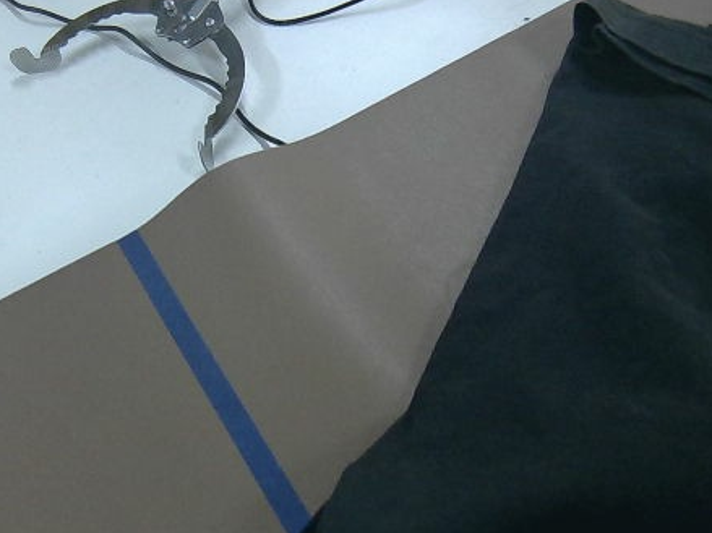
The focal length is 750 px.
Pixel (x=255, y=459) has a depth from the camera of 26.9 cm.
As the crow flies, pixel (x=325, y=268) to pixel (x=104, y=332) is 9.3 cm.
Pixel (x=325, y=268) has a depth from the camera of 31.1 cm.
Looking through the camera, pixel (x=8, y=114) is about 51.7 cm away.
From the viewpoint of this photo, pixel (x=284, y=494) is 26.2 cm away.
